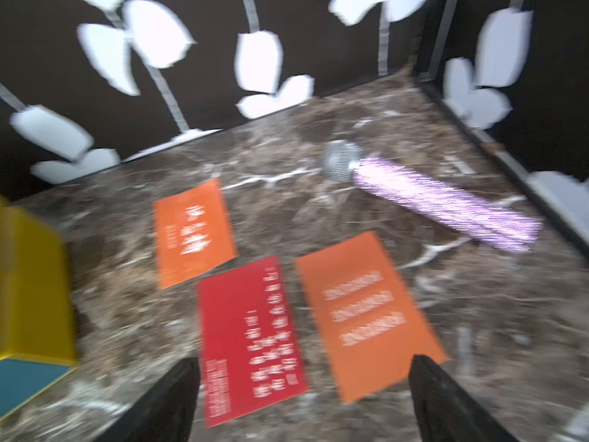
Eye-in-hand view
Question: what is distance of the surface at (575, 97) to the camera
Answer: Estimated at 29.3 cm.

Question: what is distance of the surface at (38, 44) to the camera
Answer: Estimated at 33.4 cm.

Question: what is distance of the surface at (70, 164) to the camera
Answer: Estimated at 45.9 cm.

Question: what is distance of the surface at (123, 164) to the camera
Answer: Estimated at 44.9 cm.

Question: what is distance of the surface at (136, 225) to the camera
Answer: Estimated at 36.7 cm.

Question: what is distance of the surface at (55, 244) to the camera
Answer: Estimated at 35.4 cm.

